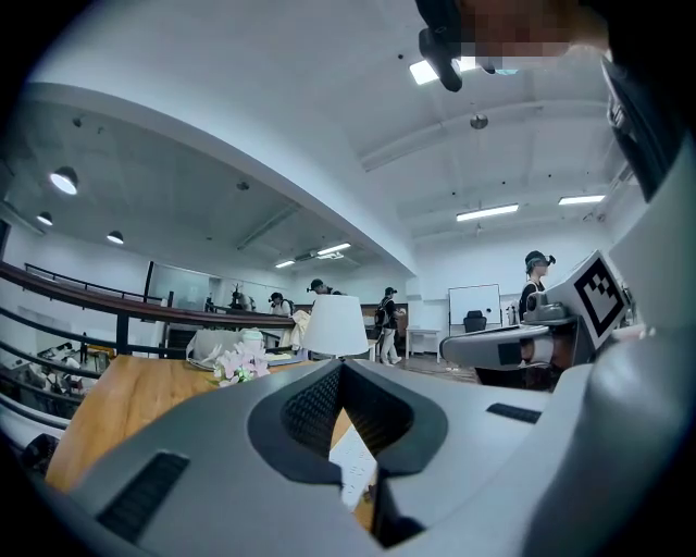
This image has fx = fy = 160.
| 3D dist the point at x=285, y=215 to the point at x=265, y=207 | 1.6 ft |
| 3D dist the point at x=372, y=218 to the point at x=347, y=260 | 8.8 ft |
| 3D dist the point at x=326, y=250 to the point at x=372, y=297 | 6.4 ft |
